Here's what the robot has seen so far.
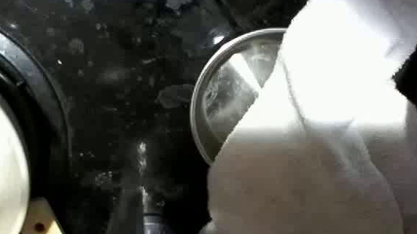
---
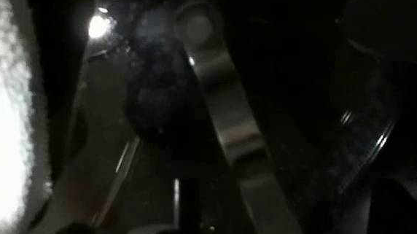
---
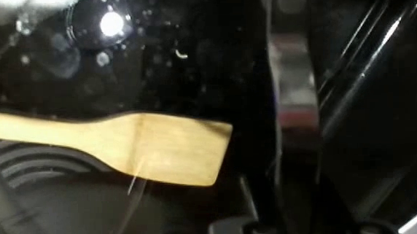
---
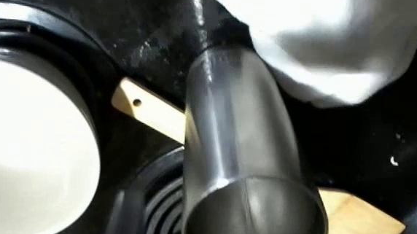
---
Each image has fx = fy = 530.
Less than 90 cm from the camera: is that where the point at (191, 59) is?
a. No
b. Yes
b.
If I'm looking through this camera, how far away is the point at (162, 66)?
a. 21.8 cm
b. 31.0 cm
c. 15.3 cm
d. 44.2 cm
d.
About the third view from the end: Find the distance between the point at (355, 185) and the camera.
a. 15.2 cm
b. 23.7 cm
b.
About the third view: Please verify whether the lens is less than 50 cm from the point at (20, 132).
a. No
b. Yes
b.
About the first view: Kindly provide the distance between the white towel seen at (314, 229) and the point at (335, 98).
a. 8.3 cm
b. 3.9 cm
a.
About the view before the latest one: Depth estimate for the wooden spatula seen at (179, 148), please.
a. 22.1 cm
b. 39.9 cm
b.
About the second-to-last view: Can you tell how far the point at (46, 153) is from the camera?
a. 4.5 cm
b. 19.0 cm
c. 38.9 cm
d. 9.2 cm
c.
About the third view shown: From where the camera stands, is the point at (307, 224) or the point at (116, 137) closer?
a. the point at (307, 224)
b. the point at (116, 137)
a.
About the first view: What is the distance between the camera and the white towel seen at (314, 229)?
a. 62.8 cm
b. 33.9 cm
b.
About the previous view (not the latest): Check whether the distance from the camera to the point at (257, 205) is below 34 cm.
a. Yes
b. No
a.
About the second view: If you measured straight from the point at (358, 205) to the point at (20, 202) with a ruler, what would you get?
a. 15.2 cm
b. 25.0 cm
a.
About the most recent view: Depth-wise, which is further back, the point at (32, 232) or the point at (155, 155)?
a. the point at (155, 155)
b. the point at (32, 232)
a.
